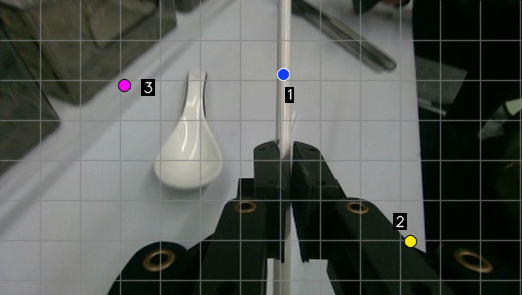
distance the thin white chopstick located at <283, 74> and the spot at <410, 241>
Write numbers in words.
Fourteen centimetres
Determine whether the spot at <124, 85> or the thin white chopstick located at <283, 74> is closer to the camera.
The thin white chopstick located at <283, 74>
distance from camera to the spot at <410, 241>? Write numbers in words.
Seventeen centimetres
